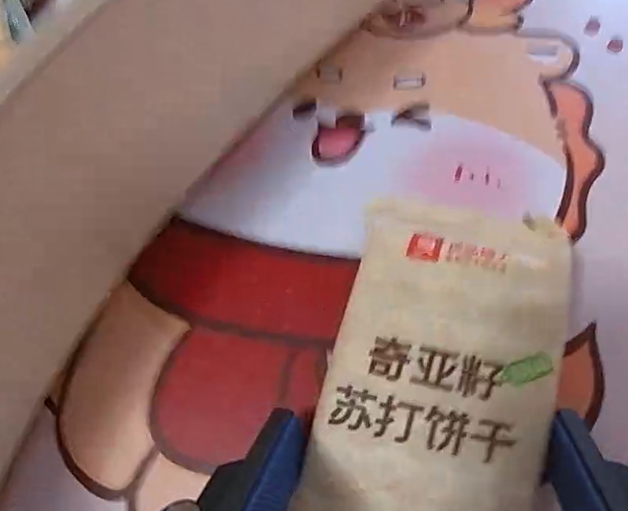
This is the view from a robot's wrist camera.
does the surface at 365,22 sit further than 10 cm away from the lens Yes.
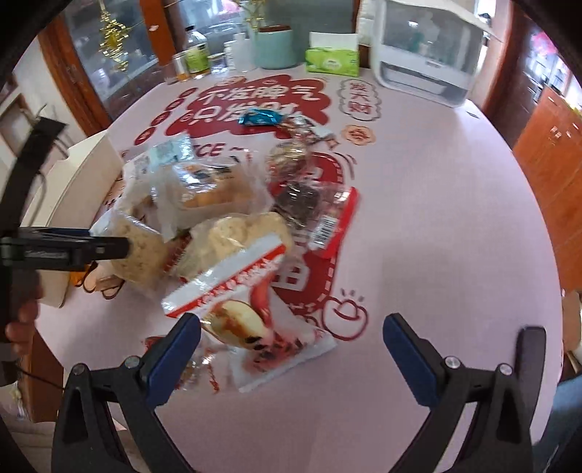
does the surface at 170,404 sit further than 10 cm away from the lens Yes.
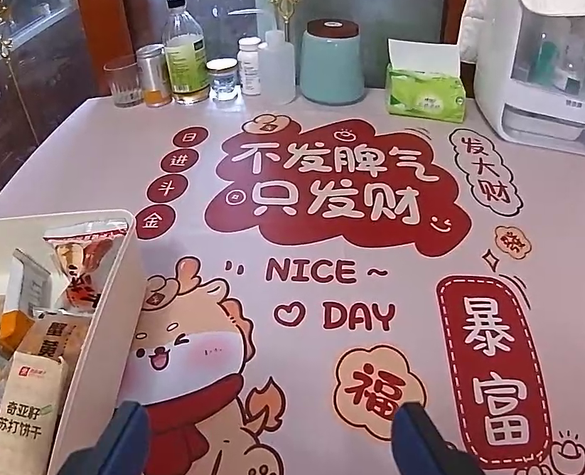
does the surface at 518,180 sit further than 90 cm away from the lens No.
